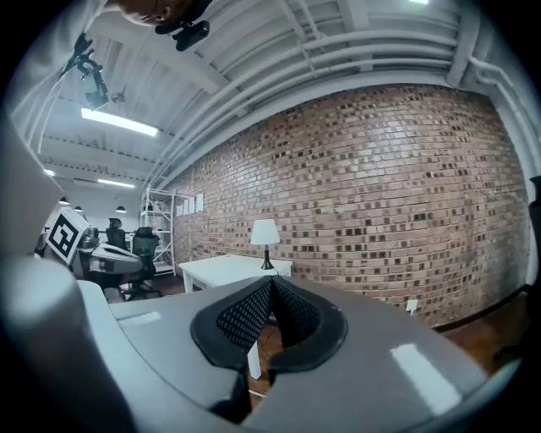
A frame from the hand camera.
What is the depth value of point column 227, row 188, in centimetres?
156.7
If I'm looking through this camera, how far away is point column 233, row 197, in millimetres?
1496
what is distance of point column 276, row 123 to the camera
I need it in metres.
1.270
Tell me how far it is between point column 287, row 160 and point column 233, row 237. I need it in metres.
1.031
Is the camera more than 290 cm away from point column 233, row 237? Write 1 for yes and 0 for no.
0
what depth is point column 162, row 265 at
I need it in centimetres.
248.9
